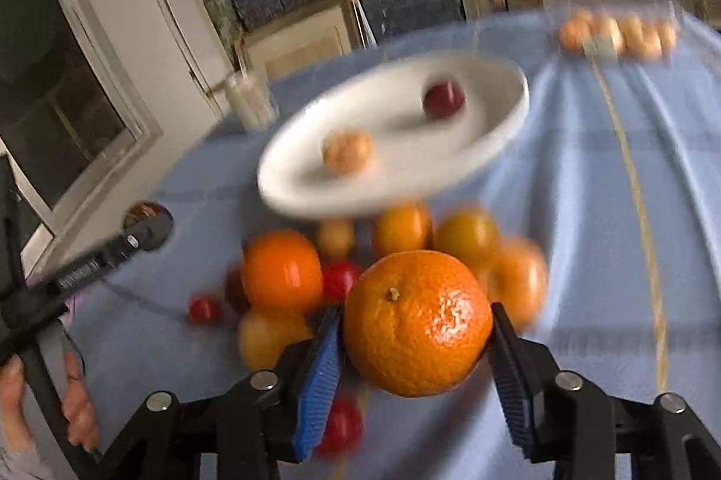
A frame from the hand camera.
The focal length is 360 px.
Estimate the camera's range to the orange. Measure in millimetres. Digits only.
=> 95
Please work out how wide the orange is. Measure in millimetres. Digits only.
=> 44
